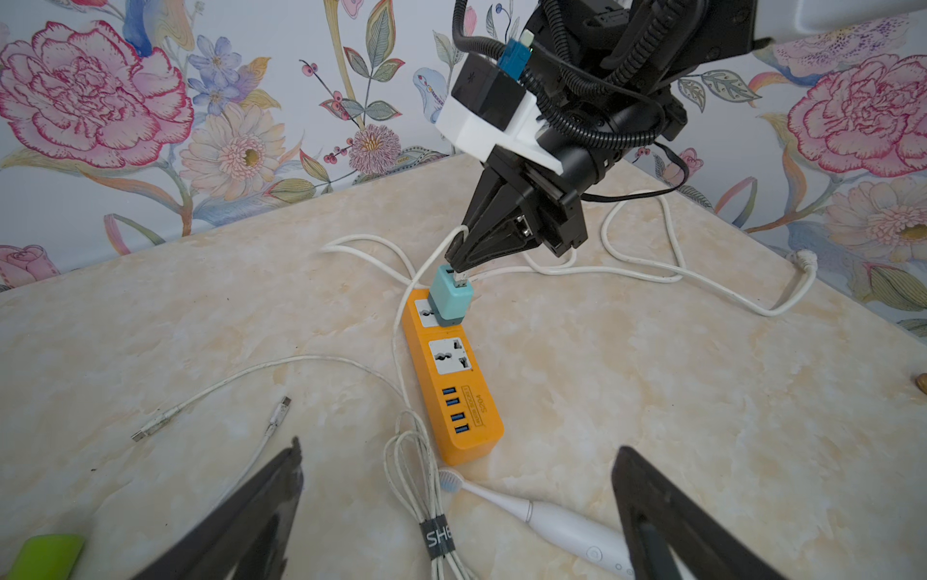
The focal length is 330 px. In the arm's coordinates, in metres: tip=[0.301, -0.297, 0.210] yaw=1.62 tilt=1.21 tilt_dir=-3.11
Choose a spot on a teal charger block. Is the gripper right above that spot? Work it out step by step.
Teal charger block: at (449, 298)
Where the gripper would land: (447, 545)
Gap right in the picture ~ -0.003 m
Gap up in the picture ~ 0.162 m
Picture right, in the arm's axes = (cos(yaw), sin(yaw)) = (cos(1.62), sin(1.62)) = (-0.049, 0.999)
Picture up, in the arm's axes = (-sin(yaw), cos(yaw)) = (-0.999, -0.049)
Move = gap right * picture right + gap up * picture up = -0.003 * (-0.049, 0.999) + 0.162 * (-0.999, -0.049) = (-0.162, -0.011) m
Goal = tip + move = (0.301, -0.297) + (-0.162, -0.011) = (0.139, -0.308) m
Length of the move = sqrt((-0.162)**2 + (-0.011)**2) = 0.162 m
Lined up (within 0.02 m)? 0.162 >= 0.02, so no
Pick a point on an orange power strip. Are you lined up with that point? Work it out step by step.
Orange power strip: at (465, 417)
Where the gripper would land: (447, 545)
Gap right in the picture ~ 0.013 m
Gap up in the picture ~ 0.075 m
Picture right, in the arm's axes = (cos(yaw), sin(yaw)) = (cos(1.62), sin(1.62)) = (-0.049, 0.999)
Picture up, in the arm's axes = (-sin(yaw), cos(yaw)) = (-0.999, -0.049)
Move = gap right * picture right + gap up * picture up = 0.013 * (-0.049, 0.999) + 0.075 * (-0.999, -0.049) = (-0.076, 0.009) m
Goal = tip + move = (0.301, -0.297) + (-0.076, 0.009) = (0.225, -0.288) m
Length of the move = sqrt((-0.076)**2 + 0.009**2) = 0.077 m
Lined up (within 0.02 m)? 0.077 >= 0.02, so no
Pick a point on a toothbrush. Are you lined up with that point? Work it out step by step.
Toothbrush: at (590, 540)
Where the gripper would land: (447, 545)
Gap right in the picture ~ 0.106 m
Gap up in the picture ~ 0.003 m
Picture right, in the arm's axes = (cos(yaw), sin(yaw)) = (cos(1.62), sin(1.62)) = (-0.049, 0.999)
Picture up, in the arm's axes = (-sin(yaw), cos(yaw)) = (-0.999, -0.049)
Move = gap right * picture right + gap up * picture up = 0.106 * (-0.049, 0.999) + 0.003 * (-0.999, -0.049) = (-0.008, 0.106) m
Goal = tip + move = (0.301, -0.297) + (-0.008, 0.106) = (0.293, -0.191) m
Length of the move = sqrt((-0.008)**2 + 0.106**2) = 0.106 m
Lined up (within 0.02 m)? 0.106 >= 0.02, so no
